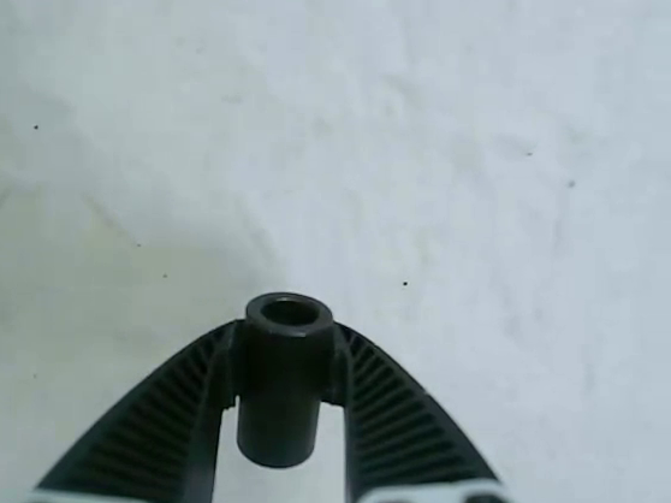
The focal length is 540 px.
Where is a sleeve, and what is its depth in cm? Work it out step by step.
Location: (283, 400)
Opposite edges: (286, 467), (299, 294)
Size in pixels = sqrt((299 - 286)**2 + (467 - 294)**2) = 173 px
Real size ~ 4.2 cm
Distance from the camera = focal length * real size / size in pixels = 540 * 4.2 / 173 = 13.1 cm
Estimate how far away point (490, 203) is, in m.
0.158
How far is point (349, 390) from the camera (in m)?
0.108
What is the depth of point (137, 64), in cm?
14.6
